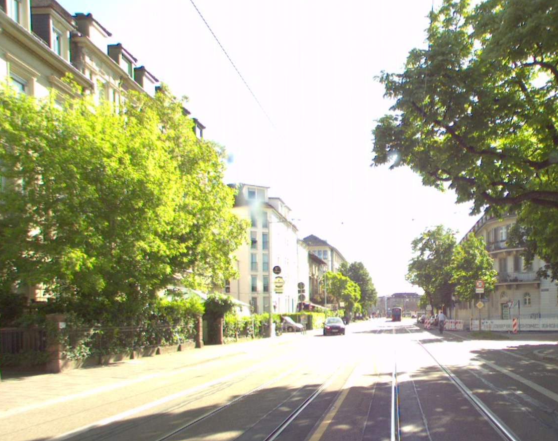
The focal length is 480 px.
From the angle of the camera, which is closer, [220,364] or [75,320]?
[75,320]

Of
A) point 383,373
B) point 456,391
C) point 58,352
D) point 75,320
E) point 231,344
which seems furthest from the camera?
point 231,344

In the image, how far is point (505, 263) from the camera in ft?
149

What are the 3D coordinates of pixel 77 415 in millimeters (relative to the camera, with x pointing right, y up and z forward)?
(-3233, -3209, 8466)

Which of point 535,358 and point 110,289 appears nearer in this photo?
point 535,358

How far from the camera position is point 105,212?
1736cm

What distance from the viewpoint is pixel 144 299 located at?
808 inches

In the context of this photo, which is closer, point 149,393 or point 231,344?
point 149,393

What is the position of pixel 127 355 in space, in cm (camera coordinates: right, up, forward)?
(-535, -492, 1874)

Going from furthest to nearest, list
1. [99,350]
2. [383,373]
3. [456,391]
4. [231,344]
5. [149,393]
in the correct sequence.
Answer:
[231,344], [99,350], [383,373], [149,393], [456,391]

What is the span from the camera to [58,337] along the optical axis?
15.2 metres

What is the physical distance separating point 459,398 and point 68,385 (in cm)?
934

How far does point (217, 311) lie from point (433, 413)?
22511mm

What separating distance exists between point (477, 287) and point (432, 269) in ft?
66.2

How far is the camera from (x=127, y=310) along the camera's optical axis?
19014mm

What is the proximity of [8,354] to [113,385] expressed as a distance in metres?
4.53

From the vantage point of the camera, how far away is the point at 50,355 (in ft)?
49.8

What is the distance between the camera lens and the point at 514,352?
1734 centimetres

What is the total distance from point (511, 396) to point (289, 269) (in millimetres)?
65014

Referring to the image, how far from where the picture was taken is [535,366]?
41.1 ft

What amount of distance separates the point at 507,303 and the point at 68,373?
123 ft

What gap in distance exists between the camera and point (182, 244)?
18.2 m

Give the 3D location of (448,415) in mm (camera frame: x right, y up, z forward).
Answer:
(2523, -2856, 6580)
